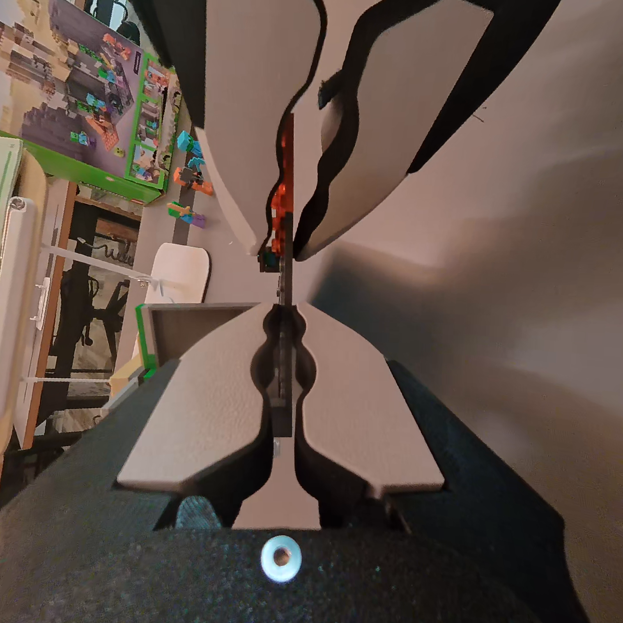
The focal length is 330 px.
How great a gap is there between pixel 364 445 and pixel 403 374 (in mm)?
28

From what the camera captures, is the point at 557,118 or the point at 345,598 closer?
the point at 345,598

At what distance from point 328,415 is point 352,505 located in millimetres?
19

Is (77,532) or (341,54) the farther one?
(341,54)

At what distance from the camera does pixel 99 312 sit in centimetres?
212.5

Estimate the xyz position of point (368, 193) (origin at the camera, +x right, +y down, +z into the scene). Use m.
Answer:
(0.018, -0.039, 0.116)

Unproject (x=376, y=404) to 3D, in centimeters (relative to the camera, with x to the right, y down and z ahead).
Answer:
(1.6, 2.3, 8.1)

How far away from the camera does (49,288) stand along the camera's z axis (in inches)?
51.20

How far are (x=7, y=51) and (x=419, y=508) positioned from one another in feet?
1.937

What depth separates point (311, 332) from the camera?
0.351 feet

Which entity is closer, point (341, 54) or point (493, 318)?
point (493, 318)

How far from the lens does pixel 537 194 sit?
174 millimetres

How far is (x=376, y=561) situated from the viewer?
4.7 centimetres

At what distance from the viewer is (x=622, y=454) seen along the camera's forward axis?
0.137m

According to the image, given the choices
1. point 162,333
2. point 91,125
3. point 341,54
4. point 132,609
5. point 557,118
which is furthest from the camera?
point 91,125

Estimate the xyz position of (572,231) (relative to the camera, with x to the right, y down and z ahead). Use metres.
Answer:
(0.117, -0.035, 0.162)

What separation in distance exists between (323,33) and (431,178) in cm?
14.9

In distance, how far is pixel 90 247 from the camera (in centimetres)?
143.3

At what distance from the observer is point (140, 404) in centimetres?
7.5

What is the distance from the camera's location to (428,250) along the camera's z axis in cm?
20.6

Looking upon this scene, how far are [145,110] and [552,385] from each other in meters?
0.574

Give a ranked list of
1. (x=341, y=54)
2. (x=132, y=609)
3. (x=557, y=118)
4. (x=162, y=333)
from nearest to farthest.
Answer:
(x=132, y=609)
(x=162, y=333)
(x=557, y=118)
(x=341, y=54)

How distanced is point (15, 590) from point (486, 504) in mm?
77
